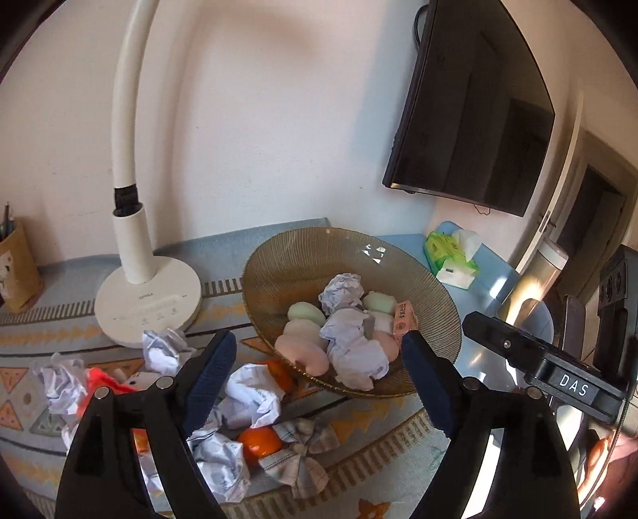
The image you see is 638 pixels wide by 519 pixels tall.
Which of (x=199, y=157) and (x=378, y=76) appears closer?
(x=199, y=157)

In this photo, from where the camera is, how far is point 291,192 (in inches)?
15.84

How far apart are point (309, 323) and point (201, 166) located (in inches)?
10.26

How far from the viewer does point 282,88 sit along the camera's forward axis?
0.920ft

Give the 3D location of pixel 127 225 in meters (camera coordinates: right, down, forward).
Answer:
(-0.219, -0.047, 0.220)

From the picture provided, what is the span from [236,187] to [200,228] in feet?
0.285

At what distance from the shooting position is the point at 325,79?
295mm

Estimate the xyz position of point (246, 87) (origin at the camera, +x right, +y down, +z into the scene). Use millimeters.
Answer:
(-95, -242, 259)

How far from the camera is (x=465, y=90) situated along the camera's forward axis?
11.22 inches

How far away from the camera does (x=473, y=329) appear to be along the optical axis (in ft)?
0.451

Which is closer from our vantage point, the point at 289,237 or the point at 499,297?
the point at 289,237

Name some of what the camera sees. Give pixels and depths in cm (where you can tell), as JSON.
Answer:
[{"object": "small pink box", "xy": [403, 319], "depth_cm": 28.4}, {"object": "ribbed amber glass bowl", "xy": [279, 264]}, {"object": "green tissue pack", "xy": [451, 256], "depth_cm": 44.8}, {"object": "wall screen", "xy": [471, 104], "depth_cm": 31.0}, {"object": "white desk lamp", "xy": [148, 304], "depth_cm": 24.9}, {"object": "checked fabric bow", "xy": [299, 455], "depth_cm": 15.6}]

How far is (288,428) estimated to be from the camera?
17.2 centimetres

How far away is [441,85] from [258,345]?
45.5 cm

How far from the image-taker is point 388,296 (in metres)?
0.346

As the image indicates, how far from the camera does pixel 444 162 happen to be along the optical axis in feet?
1.210

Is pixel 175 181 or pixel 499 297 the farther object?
pixel 499 297

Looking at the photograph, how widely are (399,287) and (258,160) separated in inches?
11.37
